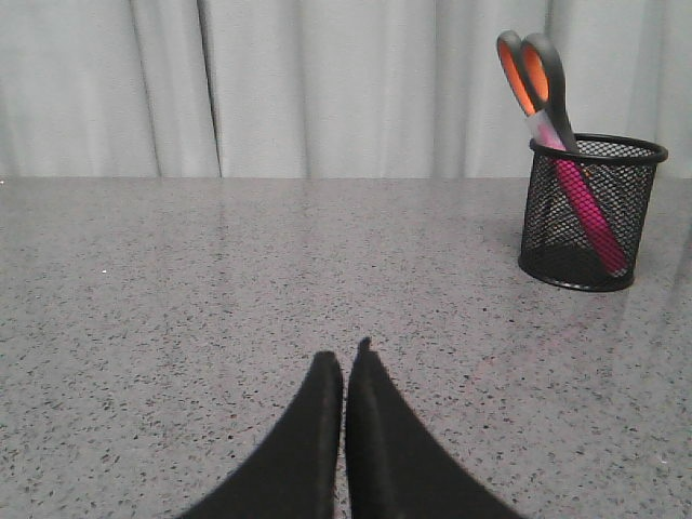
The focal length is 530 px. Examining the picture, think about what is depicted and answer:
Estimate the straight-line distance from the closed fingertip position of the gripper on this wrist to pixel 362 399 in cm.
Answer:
2.6

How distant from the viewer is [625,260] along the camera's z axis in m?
0.375

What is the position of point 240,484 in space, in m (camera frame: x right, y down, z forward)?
(-0.013, 0.030, 0.066)

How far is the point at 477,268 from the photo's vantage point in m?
0.409

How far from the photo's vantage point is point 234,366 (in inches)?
11.22

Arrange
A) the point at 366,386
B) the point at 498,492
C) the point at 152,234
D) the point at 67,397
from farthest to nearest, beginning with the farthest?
the point at 152,234, the point at 67,397, the point at 498,492, the point at 366,386

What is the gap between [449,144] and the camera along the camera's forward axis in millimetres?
676

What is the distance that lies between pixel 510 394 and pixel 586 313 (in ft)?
0.367

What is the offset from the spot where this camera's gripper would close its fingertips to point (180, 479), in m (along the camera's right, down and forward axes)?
(-0.066, 0.063, 0.098)

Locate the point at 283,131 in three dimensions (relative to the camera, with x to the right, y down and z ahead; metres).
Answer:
(-0.075, -0.127, 0.634)

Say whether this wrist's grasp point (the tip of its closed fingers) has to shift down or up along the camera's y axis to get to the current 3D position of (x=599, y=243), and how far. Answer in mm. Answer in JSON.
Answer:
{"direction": "up", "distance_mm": 29}

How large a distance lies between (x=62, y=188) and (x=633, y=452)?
0.581m

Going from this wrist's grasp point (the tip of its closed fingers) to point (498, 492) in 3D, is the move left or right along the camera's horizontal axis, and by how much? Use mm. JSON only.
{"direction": "right", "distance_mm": 60}

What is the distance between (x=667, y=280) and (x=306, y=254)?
270 mm

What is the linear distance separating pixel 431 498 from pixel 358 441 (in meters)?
0.025

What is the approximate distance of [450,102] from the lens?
2.160 feet

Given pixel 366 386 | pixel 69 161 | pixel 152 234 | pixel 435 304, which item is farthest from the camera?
pixel 69 161

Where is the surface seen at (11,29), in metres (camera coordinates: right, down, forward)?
(-0.359, -0.223, 0.576)

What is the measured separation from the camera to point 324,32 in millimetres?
626

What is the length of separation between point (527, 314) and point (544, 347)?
40 millimetres

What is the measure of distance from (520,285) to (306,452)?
0.333 meters

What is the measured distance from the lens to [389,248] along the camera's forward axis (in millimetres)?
446

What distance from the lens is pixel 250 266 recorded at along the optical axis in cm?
40.5

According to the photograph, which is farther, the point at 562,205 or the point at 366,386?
the point at 562,205

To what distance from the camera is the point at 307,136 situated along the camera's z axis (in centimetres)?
66.0

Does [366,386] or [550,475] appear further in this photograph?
[550,475]

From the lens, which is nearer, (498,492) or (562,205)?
(498,492)
